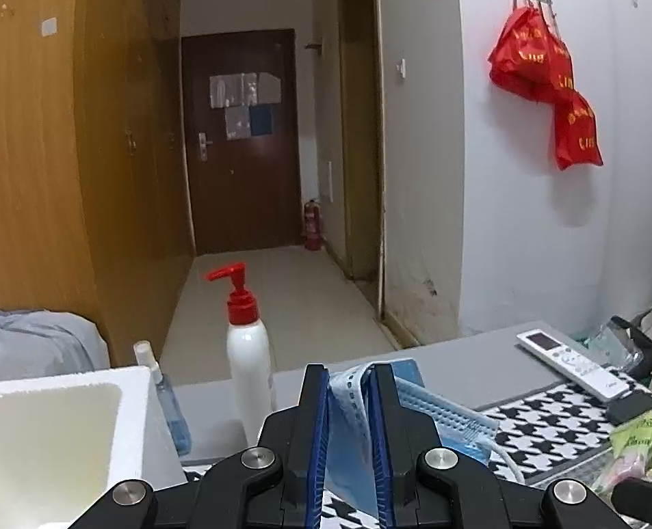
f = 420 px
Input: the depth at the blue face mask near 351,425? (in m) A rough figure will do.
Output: 0.1 metres
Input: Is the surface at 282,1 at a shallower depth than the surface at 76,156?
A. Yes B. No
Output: B
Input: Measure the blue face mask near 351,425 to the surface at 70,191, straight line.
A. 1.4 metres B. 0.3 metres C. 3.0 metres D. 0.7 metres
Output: A
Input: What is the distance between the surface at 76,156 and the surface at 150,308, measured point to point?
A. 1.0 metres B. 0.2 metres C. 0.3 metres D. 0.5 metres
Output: A
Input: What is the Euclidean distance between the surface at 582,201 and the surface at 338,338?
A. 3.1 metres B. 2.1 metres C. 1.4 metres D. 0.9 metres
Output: C
